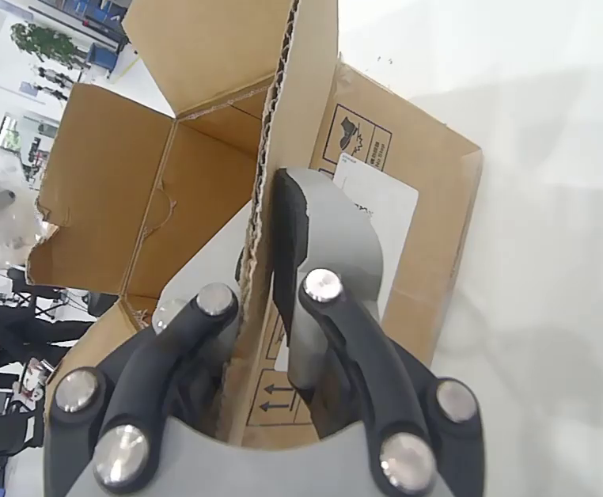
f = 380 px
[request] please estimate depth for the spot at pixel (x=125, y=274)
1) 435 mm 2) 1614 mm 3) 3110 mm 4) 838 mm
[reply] 1
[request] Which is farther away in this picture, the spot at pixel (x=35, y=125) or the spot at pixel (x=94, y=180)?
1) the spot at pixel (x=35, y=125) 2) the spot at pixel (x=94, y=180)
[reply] 1
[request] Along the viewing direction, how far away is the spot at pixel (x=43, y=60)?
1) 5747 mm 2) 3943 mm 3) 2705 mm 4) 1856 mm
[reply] 1
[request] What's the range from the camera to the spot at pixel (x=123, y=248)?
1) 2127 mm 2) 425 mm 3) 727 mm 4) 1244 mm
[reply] 2
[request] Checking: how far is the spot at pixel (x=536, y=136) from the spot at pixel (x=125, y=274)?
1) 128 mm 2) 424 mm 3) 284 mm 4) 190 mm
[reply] 2
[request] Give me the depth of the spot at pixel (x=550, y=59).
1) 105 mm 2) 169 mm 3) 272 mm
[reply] 3
